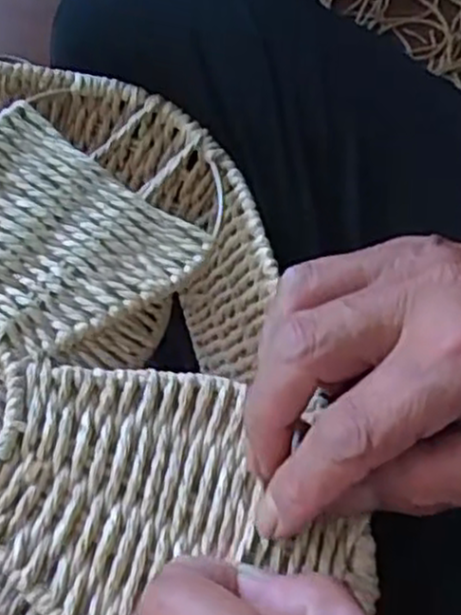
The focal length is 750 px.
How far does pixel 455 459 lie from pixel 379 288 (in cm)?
6.3

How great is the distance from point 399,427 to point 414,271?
0.055 meters

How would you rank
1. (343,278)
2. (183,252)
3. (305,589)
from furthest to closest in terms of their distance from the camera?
(183,252), (343,278), (305,589)

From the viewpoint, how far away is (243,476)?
0.978 ft

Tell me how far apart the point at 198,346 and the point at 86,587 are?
0.179 metres

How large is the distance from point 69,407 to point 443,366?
13.3cm

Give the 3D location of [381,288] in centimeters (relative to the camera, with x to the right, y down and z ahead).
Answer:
(5.2, -0.8, 27.4)

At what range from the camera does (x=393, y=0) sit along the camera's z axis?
963 mm

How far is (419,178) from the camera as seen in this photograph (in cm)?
35.0

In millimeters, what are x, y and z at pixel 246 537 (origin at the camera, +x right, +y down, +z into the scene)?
(4, 82, 290)

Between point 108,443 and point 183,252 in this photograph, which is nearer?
point 108,443

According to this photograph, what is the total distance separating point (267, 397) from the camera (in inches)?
10.70

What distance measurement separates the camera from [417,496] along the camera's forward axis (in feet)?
0.921

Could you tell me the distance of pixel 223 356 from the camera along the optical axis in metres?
0.397

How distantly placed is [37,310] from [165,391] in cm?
5.9

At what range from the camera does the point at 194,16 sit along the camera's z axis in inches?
13.45

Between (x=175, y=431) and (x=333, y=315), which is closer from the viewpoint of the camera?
(x=333, y=315)

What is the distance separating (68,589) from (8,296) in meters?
0.107

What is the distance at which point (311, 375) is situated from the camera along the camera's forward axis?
0.878ft

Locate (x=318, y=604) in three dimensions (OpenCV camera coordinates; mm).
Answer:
(25, 89, 251)

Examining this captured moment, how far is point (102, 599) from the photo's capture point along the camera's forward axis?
26.9 cm

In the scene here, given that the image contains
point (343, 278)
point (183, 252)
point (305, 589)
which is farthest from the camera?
point (183, 252)

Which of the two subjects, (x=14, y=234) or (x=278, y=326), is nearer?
(x=278, y=326)
